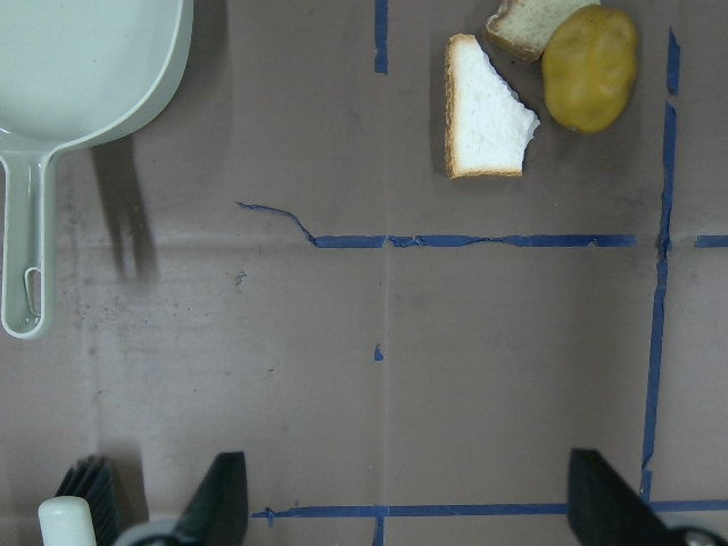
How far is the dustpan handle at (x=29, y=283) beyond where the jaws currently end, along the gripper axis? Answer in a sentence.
The along-axis distance from the fingertips to the dustpan handle at (x=29, y=283) works out to 20.7 centimetres.
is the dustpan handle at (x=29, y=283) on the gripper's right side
no
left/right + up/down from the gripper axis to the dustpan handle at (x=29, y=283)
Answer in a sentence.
To center the dustpan handle at (x=29, y=283) on the tool axis, the gripper moves 24.5 centimetres to the left and 2.8 centimetres up.
